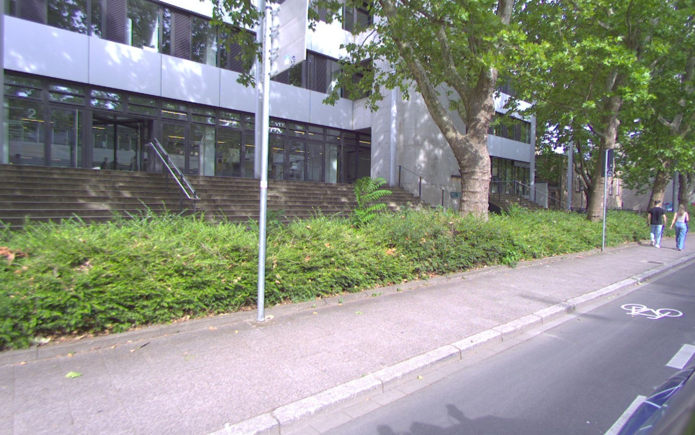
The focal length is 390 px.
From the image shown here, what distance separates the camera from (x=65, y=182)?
32.1 ft

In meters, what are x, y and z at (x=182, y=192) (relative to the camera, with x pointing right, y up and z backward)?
(-4.34, 0.64, -10.24)

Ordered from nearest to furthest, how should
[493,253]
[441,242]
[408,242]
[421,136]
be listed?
1. [408,242]
2. [441,242]
3. [493,253]
4. [421,136]

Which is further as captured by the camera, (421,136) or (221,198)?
(421,136)

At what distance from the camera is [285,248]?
5917mm

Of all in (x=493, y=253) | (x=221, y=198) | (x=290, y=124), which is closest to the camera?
(x=493, y=253)

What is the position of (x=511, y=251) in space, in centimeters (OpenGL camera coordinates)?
(378, -74, -915)

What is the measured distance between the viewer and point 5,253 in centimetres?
381

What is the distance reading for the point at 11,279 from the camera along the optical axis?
343 cm

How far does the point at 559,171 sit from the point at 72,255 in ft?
178

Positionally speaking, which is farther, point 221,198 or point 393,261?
point 221,198

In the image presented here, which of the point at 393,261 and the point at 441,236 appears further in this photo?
the point at 441,236

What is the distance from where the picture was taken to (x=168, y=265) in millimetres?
4453

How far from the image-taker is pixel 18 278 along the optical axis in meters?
3.49

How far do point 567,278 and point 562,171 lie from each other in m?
47.6

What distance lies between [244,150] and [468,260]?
13554 mm

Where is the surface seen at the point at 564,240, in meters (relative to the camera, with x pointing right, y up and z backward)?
(6.21, -0.63, -11.38)

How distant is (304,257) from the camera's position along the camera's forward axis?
565 cm

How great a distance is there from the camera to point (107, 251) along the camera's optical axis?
4.10 metres

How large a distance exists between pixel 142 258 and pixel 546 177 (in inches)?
1776

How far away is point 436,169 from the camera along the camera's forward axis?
66.1ft

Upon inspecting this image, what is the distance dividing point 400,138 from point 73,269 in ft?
58.1

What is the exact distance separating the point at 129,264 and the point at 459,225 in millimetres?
5802
